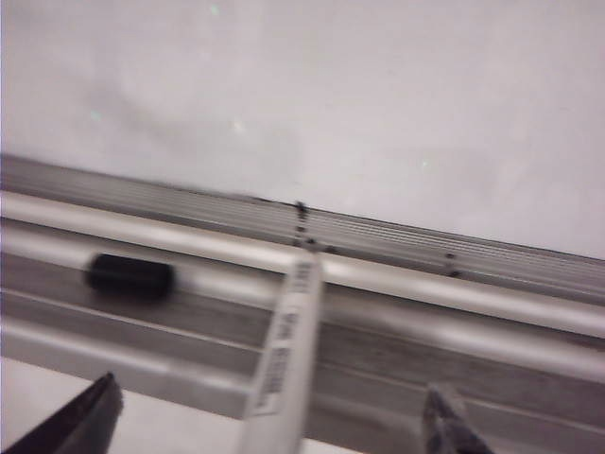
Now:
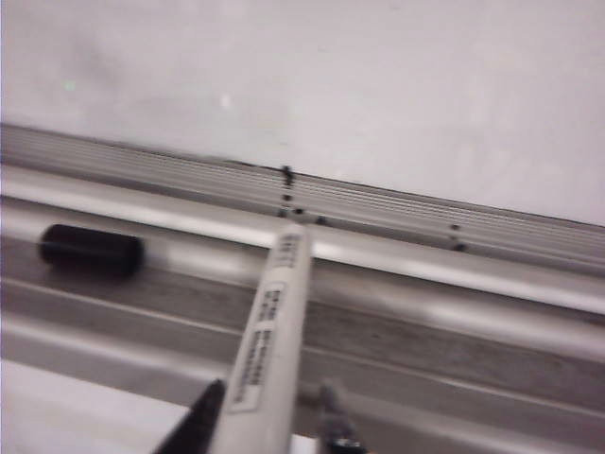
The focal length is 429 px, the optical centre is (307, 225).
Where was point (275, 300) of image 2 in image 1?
[291, 321]
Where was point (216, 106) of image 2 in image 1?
[239, 150]
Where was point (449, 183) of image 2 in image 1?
[444, 218]
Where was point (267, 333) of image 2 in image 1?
[284, 350]
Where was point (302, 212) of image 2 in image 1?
[314, 242]
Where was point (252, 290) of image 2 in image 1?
[270, 312]
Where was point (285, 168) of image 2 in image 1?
[299, 204]
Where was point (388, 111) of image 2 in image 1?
[389, 155]
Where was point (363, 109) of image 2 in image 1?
[367, 153]
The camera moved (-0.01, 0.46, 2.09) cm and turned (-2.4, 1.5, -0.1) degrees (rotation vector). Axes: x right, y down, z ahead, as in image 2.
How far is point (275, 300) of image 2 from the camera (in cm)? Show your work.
Match in image 1: (291, 321)
Lens distortion: small
Corrected for the turn = (291, 321) rotated by (2.4, -1.5, 0.1) degrees = (280, 302)
Disparity in x = 280 - 275 = 5 px, too small to triangulate
Depth ≈ 11.5 cm
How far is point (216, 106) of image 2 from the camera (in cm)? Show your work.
Match in image 1: (239, 150)
Lens distortion: small
Corrected for the turn = (239, 150) rotated by (2.4, -1.5, 0.1) degrees = (227, 131)
Disparity in y = 131 - 106 = 25 px
Pixels from centre = 131 - 225 = -94 px
Depth = (focal length × move down - pixels from centre × move ahead) / disparity = (429 × 0.46 - (-94) × 2.09) / 25 = (197.34 - (-196.46)) / 25 = 393.8 / 25 = 15.8 cm
